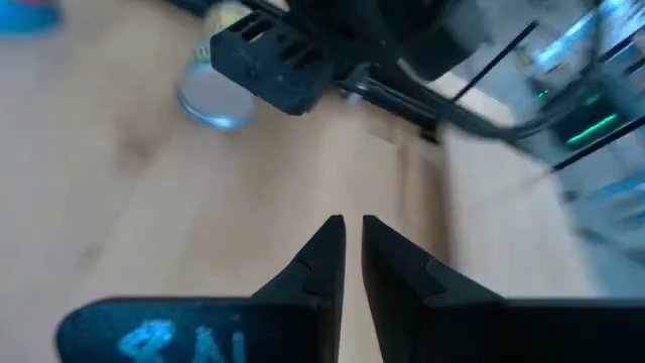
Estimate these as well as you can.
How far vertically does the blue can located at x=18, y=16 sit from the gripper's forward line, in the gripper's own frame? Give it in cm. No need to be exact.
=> That's 9 centimetres up, gripper frame.
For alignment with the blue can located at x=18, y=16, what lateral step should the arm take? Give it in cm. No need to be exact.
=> My estimate is 25 centimetres left.
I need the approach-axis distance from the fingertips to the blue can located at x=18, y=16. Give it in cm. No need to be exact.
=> Around 19 centimetres forward.
